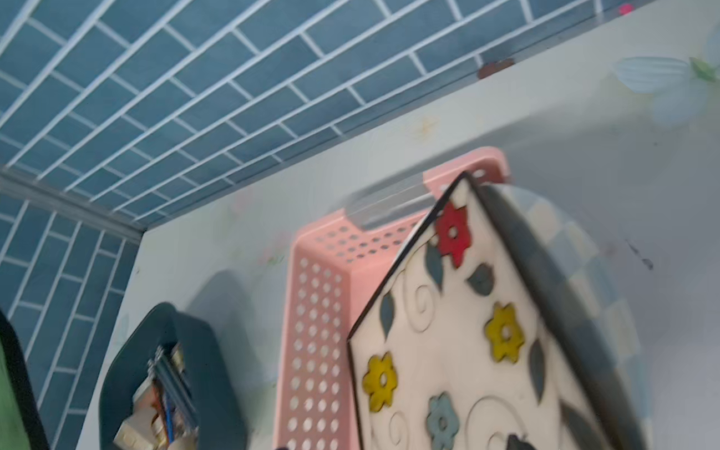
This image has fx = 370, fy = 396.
measured distance the checked round plate at x=597, y=271 to the spot at pixel x=709, y=186 ... 16.7 cm
distance from camera to the spot at pixel x=417, y=136 ... 45.4 cm
depth of the checked round plate at x=597, y=271 ... 17.3 cm
the spot at pixel x=434, y=105-to-spot at pixel x=273, y=110 depth gap ... 8.5 cm
